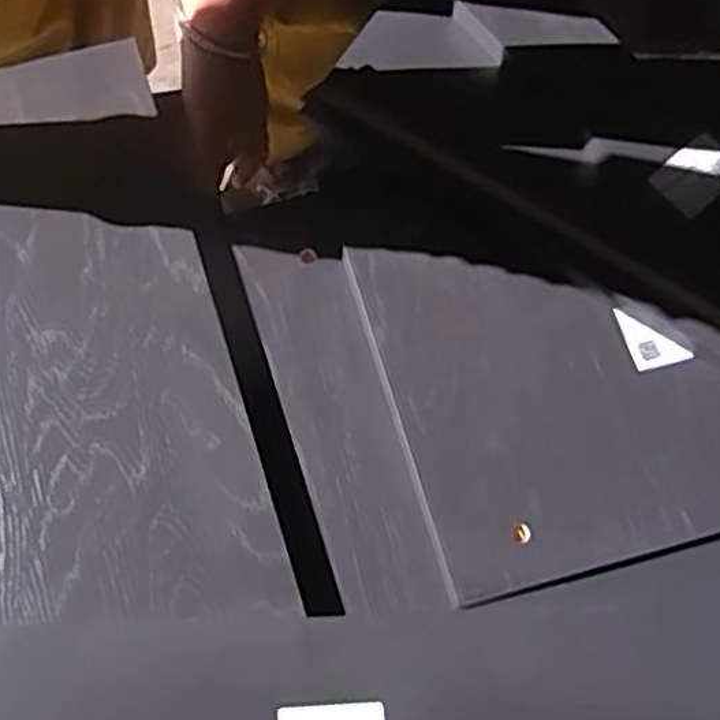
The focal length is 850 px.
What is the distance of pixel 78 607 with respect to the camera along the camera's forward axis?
49.9cm

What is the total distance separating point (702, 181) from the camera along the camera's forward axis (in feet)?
1.983

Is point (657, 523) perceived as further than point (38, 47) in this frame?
No

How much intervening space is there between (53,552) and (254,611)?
129 millimetres

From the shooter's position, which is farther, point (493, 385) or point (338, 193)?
point (338, 193)

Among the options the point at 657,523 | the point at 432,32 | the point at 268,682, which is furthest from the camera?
the point at 432,32

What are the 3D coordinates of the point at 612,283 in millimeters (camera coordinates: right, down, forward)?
(172, -52, 599)

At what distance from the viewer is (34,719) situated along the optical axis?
46.6 cm

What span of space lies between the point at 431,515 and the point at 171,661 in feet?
0.602

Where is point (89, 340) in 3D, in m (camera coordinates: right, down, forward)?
(-0.182, -0.013, 0.558)

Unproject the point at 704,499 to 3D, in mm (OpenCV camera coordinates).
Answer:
(217, 89, 556)

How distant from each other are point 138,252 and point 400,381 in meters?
0.201

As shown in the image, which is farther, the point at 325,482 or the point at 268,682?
the point at 325,482

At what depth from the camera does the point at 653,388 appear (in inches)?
23.07

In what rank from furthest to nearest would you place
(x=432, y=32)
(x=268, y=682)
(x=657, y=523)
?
(x=432, y=32), (x=657, y=523), (x=268, y=682)

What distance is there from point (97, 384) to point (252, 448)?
0.111 metres

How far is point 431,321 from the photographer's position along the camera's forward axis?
0.587m

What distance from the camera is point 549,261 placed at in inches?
23.91

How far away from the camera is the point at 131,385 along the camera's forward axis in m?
0.551

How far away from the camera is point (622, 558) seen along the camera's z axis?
54.3 cm

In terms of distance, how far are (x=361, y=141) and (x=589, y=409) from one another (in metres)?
0.246

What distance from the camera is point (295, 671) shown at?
493 millimetres

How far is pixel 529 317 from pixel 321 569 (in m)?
0.222
